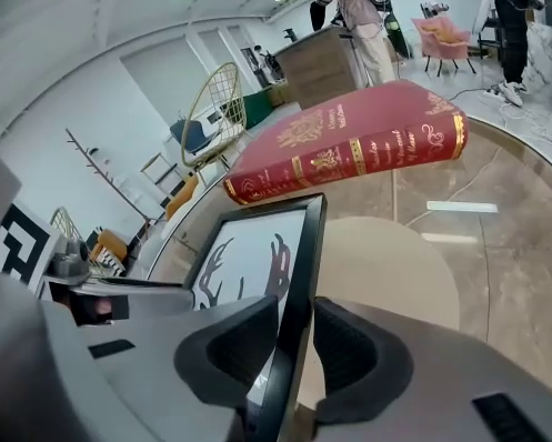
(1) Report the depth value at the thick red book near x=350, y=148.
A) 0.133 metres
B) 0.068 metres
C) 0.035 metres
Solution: A
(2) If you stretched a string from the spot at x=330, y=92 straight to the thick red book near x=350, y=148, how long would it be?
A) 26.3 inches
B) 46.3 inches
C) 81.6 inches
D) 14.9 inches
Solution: B
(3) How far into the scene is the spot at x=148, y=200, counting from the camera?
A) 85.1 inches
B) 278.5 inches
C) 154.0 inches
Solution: A
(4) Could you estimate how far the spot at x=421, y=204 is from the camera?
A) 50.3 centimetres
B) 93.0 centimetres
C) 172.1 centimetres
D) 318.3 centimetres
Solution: A
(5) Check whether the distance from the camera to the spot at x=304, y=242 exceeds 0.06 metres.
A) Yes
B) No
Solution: A
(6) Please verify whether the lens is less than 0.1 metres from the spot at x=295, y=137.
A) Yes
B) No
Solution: B
